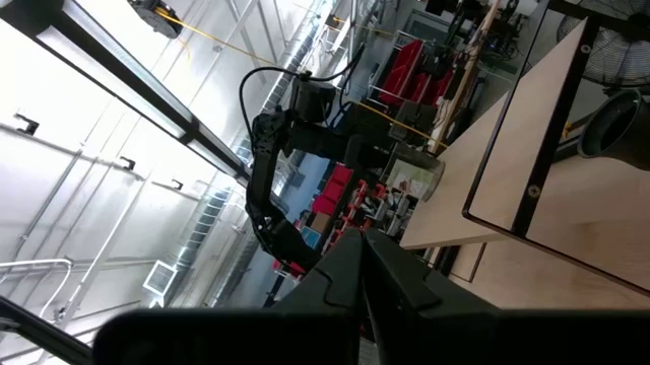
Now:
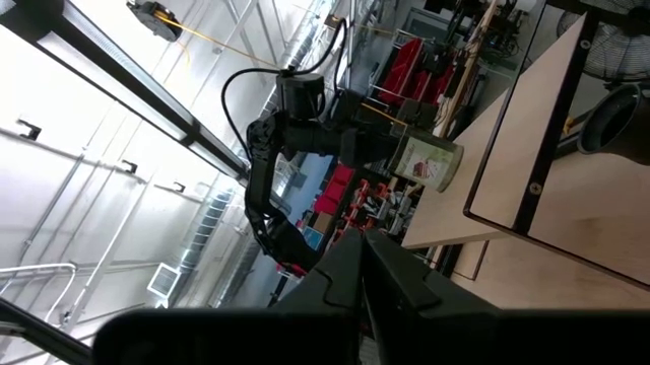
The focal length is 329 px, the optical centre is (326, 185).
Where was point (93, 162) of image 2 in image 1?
[91, 158]
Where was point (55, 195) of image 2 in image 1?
[52, 190]
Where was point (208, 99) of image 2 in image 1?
[207, 97]
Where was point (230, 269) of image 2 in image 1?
[226, 267]
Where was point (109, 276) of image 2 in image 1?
[104, 272]
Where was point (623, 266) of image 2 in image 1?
[619, 270]
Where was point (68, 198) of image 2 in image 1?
[65, 193]
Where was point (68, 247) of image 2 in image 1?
[64, 243]
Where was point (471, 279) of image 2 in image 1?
[468, 281]
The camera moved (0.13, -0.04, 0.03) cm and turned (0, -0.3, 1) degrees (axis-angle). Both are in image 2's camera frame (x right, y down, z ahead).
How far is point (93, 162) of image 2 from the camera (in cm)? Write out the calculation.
Match in image 1: (91, 158)
Lens distortion: small
With the camera's turn undone = (91, 158) rotated by (0, 0.3, -1) degrees = (93, 162)
Shift in x = 93 - 93 = 0 px, too small to triangulate
Estimated depth ≈ 252.2 cm
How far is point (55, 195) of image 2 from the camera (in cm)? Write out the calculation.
Match in image 1: (52, 190)
Lens distortion: small
With the camera's turn undone = (52, 190) rotated by (0, 0.3, -1) degrees = (55, 195)
Shift in x = 55 - 55 = 0 px, too small to triangulate
Estimated depth ≈ 234.6 cm
